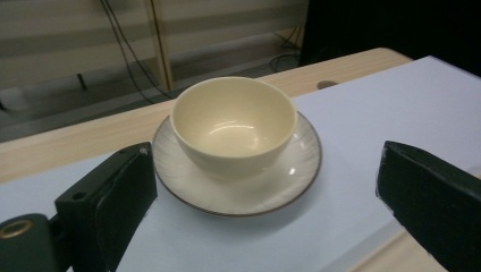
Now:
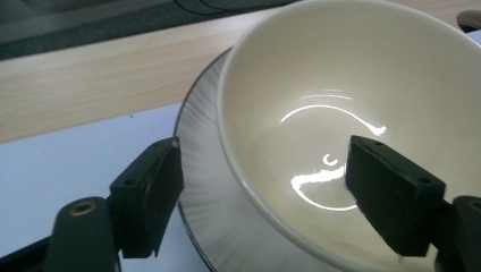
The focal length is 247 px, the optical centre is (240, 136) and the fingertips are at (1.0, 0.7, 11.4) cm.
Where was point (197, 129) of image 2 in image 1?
[165, 146]
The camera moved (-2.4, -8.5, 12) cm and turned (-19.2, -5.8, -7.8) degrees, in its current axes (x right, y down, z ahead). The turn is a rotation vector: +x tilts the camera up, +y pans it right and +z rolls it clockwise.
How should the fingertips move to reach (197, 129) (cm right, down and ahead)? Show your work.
Same point in image 1: (165, 146)
Lens distortion: small
Corrected for the turn = (165, 146) rotated by (19.2, 5.8, 7.8) degrees = (194, 53)
Parallax in y = 53 - 129 = -76 px
Pixels from centre = 53 - 136 = -83 px
Depth = (focal length * move down - pixels from centre * move ahead) / parallax = (247 * (-8.5) - (-83) * 12) / (-76) = (-2099.5 - (-996)) / (-76) = -1103.5 / (-76) = 14.5 cm
Right of the camera = (x - centre x) * depth / focal length = (197 - 240) * 14.5 / 247 = -2.5 cm
Down from the camera = (y - centre y) * depth / focal length = (129 - 136) * 14.5 / 247 = -0.4 cm
From the fingertips = (right, down, depth) - fingertips = (-2.5, -0.4, 14.5) - (1.0, 0.7, 11.4) = (-3.5, -1.1, 3.1) cm
Between the fingers? no
